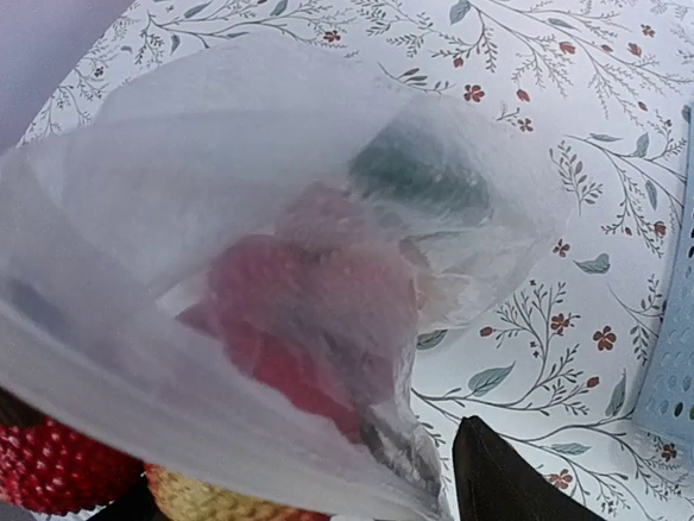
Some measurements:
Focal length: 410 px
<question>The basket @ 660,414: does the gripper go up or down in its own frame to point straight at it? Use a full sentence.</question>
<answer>For pointing at the basket @ 660,414, the required vertical shift in the tool frame is down.</answer>
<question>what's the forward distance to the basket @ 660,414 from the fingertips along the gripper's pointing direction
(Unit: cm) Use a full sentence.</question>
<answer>For the fingertips to be even with the basket @ 660,414, the arm must advance 4.0 cm.</answer>
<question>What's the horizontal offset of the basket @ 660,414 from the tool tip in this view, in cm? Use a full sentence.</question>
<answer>The sideways correction needed to align the end effector with the basket @ 660,414 is 18.8 cm to the right.</answer>
